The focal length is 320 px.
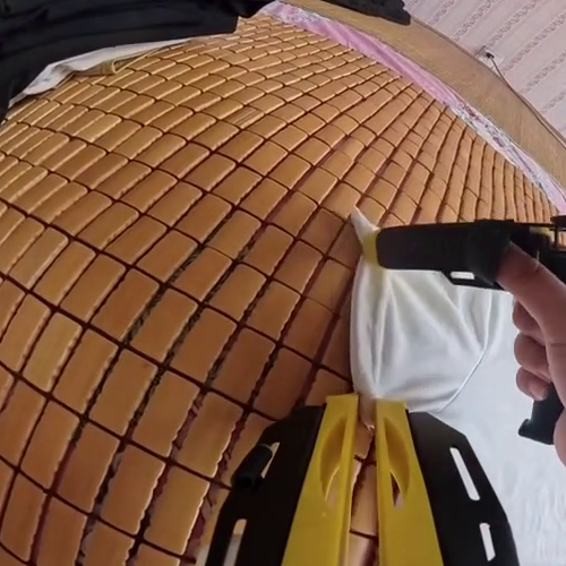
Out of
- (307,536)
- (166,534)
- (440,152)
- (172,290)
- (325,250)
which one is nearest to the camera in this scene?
(307,536)

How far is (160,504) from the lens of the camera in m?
0.13

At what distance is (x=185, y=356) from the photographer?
0.572 feet

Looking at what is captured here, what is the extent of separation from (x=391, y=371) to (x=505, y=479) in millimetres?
139

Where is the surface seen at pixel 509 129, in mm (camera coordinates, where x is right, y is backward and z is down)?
(545, -693, -465)

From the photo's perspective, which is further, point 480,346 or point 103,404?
point 480,346

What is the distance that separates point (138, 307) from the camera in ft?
0.60

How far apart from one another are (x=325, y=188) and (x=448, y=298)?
0.459ft

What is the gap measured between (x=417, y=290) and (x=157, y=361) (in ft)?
0.61

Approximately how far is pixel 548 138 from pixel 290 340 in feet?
4.33

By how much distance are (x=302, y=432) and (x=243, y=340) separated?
0.334 ft

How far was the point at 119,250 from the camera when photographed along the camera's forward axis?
0.663 feet

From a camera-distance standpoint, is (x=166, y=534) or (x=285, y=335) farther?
(x=285, y=335)

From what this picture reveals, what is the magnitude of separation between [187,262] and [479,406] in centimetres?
24.1

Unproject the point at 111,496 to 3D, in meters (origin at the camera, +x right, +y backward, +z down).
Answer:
(-0.094, -0.127, 0.094)

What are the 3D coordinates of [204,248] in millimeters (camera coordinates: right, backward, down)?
(-52, -219, -24)

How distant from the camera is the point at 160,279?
0.20m

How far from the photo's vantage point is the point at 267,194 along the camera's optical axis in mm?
260

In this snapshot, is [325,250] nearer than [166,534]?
No

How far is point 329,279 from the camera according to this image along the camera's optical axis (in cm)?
23.1

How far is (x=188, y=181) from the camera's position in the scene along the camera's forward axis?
0.820 feet

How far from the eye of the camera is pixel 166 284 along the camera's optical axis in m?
0.20

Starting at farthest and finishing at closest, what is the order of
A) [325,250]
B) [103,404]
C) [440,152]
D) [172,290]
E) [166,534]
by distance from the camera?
[440,152]
[325,250]
[172,290]
[103,404]
[166,534]
